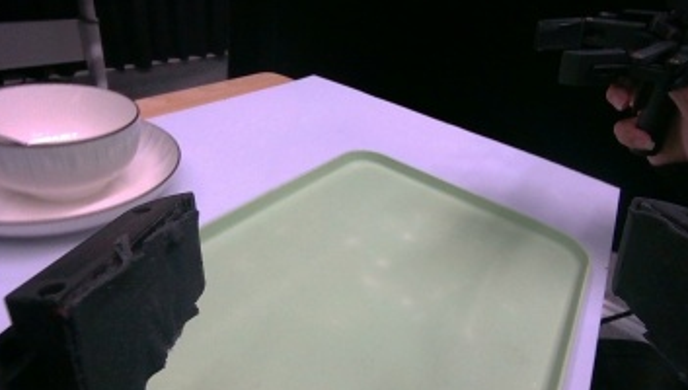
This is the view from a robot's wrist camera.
the surface at <644, 260> camera distance: 0.078 m
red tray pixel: not in frame
